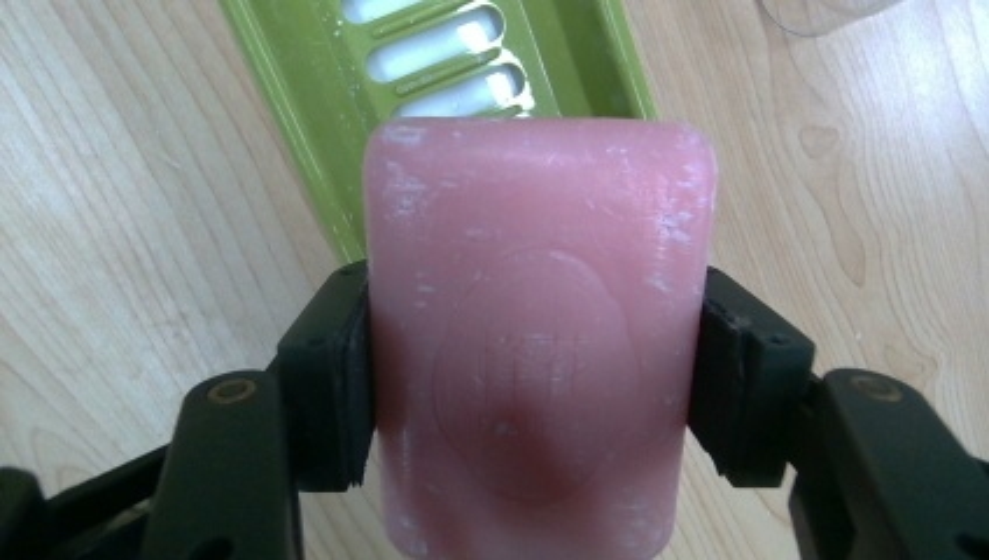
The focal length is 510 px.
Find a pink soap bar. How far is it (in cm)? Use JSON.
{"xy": [539, 215], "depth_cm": 6.9}
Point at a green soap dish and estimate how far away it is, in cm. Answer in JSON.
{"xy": [362, 64], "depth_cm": 13.5}
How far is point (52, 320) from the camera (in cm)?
15.7
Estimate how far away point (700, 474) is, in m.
0.19
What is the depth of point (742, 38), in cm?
16.8
